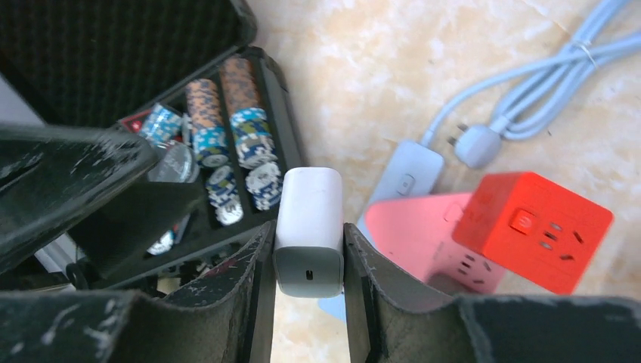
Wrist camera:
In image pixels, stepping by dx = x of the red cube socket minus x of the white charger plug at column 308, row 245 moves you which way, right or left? Right
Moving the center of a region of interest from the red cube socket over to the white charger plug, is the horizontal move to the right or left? Left
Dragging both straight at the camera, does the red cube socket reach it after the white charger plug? Yes
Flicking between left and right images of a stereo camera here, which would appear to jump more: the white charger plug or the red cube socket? The white charger plug
